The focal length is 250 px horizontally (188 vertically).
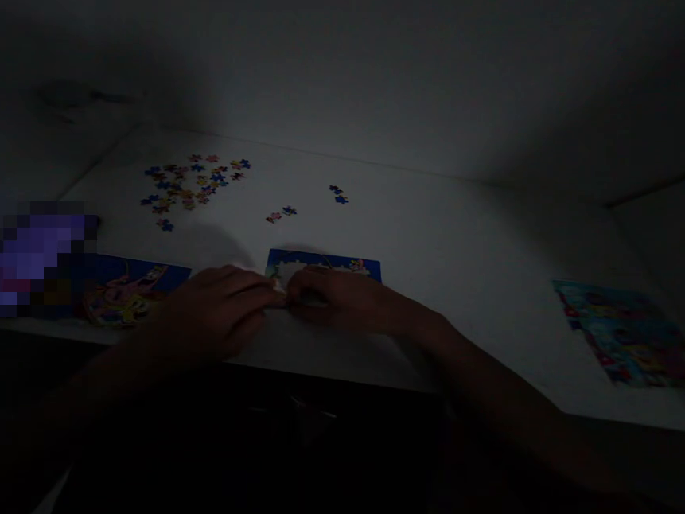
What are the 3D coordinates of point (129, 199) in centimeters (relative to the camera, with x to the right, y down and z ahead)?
(-29.3, -10.5, 28.5)

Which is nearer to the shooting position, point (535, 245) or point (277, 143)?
point (277, 143)

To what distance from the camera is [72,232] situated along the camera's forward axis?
242mm

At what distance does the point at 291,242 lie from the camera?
0.34m

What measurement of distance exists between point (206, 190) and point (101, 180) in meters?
0.15

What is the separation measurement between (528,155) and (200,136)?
529mm

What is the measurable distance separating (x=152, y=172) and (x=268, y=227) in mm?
219

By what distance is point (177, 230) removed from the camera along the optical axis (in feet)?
0.94

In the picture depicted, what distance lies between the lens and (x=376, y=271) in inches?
13.92

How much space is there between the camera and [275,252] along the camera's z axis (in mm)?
321

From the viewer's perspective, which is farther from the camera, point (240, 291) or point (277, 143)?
point (277, 143)

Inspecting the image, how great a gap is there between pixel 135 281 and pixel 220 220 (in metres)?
0.14

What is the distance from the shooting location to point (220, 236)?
0.998ft

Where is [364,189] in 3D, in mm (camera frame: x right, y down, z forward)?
(34, -146, 417)

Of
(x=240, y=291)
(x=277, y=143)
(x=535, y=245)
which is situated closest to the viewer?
(x=240, y=291)

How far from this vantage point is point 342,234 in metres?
0.37

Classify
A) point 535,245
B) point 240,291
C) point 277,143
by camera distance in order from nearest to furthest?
point 240,291 < point 277,143 < point 535,245

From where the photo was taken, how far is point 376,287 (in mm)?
273

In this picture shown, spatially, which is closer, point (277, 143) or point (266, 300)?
point (266, 300)

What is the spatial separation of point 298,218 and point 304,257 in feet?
0.28

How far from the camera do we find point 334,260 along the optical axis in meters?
0.34

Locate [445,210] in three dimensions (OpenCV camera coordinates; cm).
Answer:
(15.8, -9.9, 43.8)

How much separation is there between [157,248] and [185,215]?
2.81 inches
